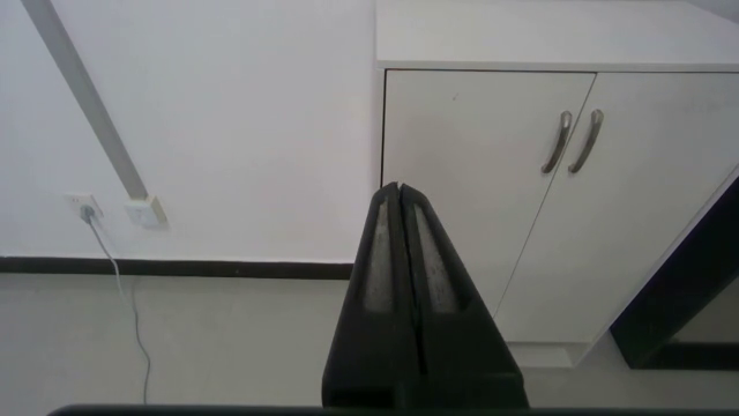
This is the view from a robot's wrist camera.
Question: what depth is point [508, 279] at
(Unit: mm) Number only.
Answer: 657

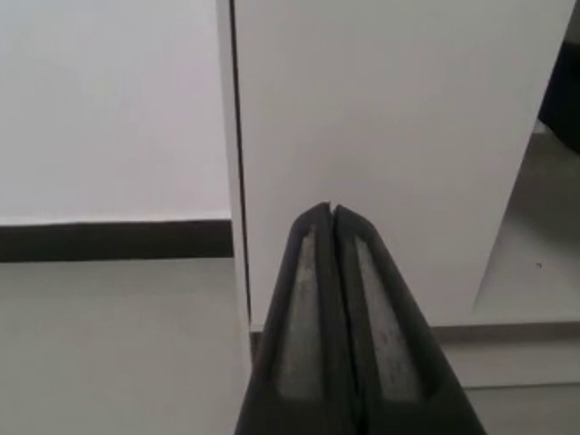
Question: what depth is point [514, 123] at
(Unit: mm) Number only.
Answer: 443

